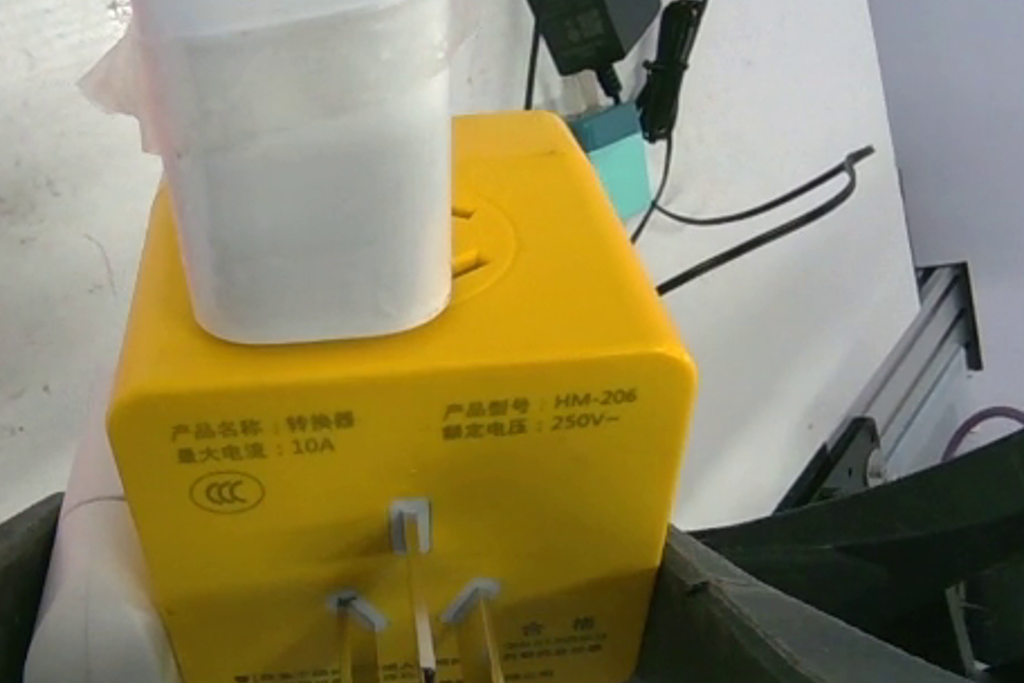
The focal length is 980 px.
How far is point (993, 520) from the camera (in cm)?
20.3
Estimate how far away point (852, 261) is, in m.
0.618
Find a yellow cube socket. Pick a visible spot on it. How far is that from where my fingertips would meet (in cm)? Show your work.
Where the fingertips would meet: at (353, 520), depth ≈ 14.9 cm
Yellow cube socket: at (474, 436), depth ≈ 9.6 cm
Forward = object depth − fingertip depth = 9.6 − 14.9 = -5.3 cm
Right of the fingertips ≈ 1.4 cm
Down from the fingertips ≈ -1.4 cm
Total distance = √(forward² + right² + down²) = √((-5.3)² + 1.4² + (-1.4)²) = 5.7 cm
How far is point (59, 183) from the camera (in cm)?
26.0
